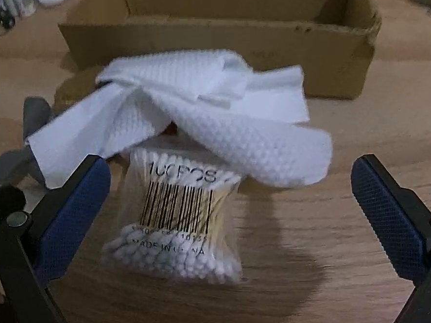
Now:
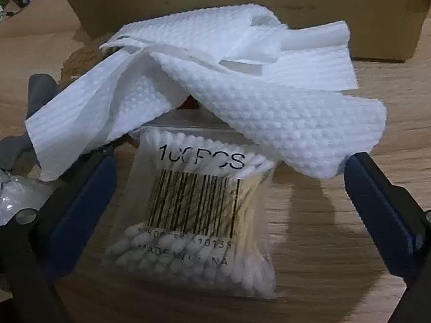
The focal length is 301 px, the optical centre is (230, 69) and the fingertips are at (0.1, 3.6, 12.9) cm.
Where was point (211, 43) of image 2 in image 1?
[191, 82]
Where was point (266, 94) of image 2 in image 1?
[234, 123]
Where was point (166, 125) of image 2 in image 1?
[152, 147]
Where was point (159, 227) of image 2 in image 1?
[150, 226]
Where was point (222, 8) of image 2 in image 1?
[199, 52]
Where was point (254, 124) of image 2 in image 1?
[225, 145]
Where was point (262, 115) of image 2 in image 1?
[231, 139]
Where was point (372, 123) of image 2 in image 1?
[320, 148]
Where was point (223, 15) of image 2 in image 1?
[201, 59]
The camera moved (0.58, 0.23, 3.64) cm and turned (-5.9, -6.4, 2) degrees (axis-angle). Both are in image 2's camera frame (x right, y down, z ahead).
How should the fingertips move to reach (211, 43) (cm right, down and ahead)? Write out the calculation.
Same point in image 1: (191, 82)
Lens distortion: small
Without the rotation = (191, 82) rotated by (5.9, 6.4, -2) degrees = (225, 52)
Parallax in x = 225 - 211 = 14 px
Pixels from centre = 225 - 230 = -5 px
Depth = (focal length × move right - pixels from centre × move ahead) / parallax = (301 × 0.58 - (-5) × 3.64) / 14 = (174.58 - (-18.2)) / 14 = 192.78 / 14 = 13.8 cm
Right of the camera = (x - centre x) × depth / focal length = (211 - 230) × 13.8 / 301 = -0.9 cm
Down from the camera = (y - centre y) × depth / focal length = (43 - 69) × 13.8 / 301 = -1.2 cm
From the fingertips = (right, down, depth) - fingertips = (-0.9, -1.2, 13.8) - (0.1, 3.6, 12.9) = (-1.0, -4.8, 0.9) cm
Between the fingers? no
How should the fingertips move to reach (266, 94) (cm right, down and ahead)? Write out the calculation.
Same point in image 1: (234, 123)
Lens distortion: small
Without the rotation = (234, 123) rotated by (5.9, 6.4, -2) degrees = (269, 91)
Parallax in x = 269 - 266 = 3 px, too small to triangulate
Depth ≈ 12.0 cm
Right of the camera = (x - centre x) × depth / focal length = (266 - 230) × 12.0 / 301 = 1.4 cm
Down from the camera = (y - centre y) × depth / focal length = (94 - 69) × 12.0 / 301 = 1.0 cm
From the fingertips = (right, down, depth) - fingertips = (1.4, 1.0, 12.0) - (0.1, 3.6, 12.9) = (1.3, -2.6, -0.9) cm
Between the fingers? no
